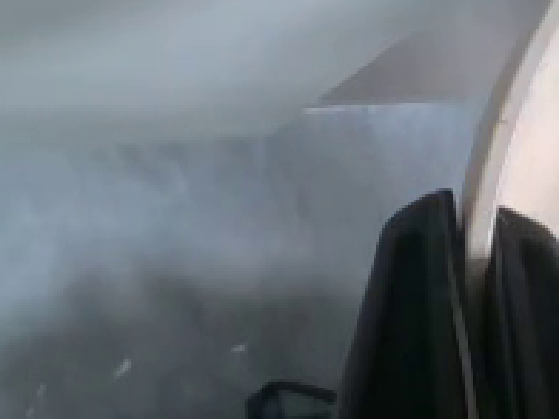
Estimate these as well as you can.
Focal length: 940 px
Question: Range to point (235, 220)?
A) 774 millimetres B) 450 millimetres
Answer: A) 774 millimetres

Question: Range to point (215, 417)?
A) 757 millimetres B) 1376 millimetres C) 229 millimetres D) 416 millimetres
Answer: A) 757 millimetres

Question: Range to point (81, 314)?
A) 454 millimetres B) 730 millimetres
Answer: B) 730 millimetres

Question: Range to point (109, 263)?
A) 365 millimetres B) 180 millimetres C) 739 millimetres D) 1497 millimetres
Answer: C) 739 millimetres

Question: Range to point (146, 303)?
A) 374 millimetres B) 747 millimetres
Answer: B) 747 millimetres

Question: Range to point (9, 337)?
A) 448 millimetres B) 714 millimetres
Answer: B) 714 millimetres

